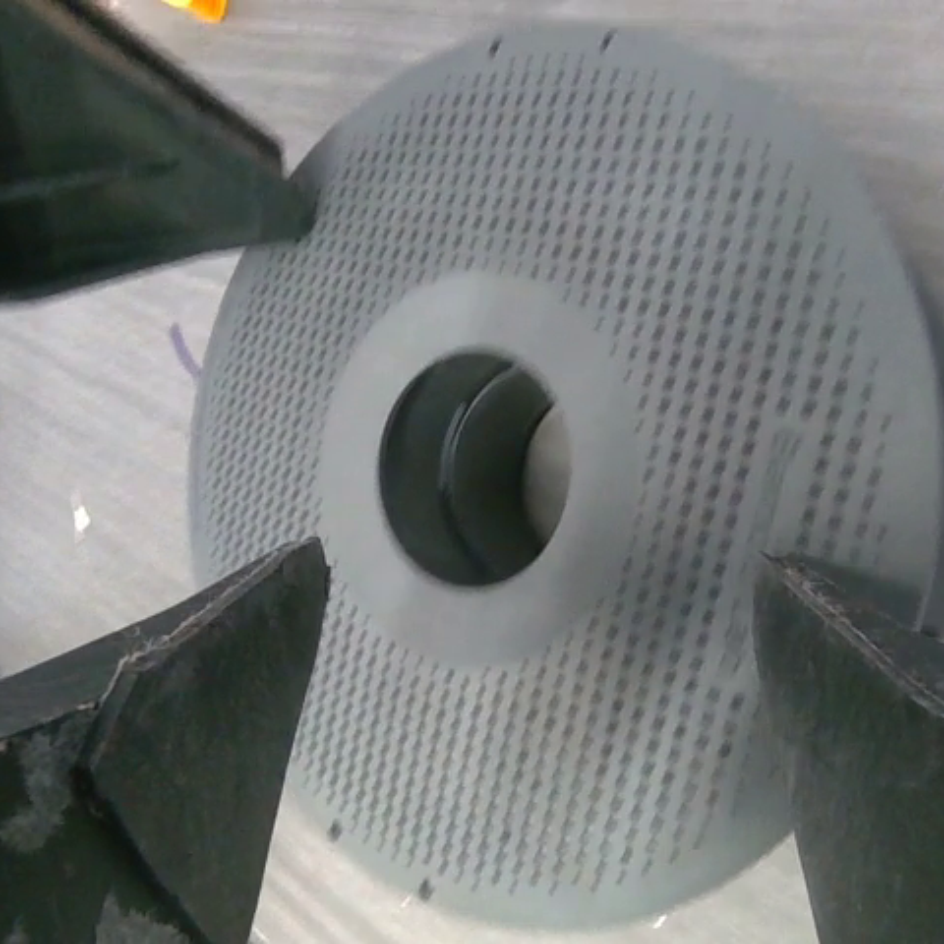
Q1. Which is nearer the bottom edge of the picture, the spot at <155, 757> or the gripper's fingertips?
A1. The spot at <155, 757>

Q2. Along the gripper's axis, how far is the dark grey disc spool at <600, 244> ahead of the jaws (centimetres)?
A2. 6.5

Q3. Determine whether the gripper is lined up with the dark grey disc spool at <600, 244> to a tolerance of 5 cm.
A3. Yes

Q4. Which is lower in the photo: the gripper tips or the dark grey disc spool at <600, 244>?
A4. The gripper tips

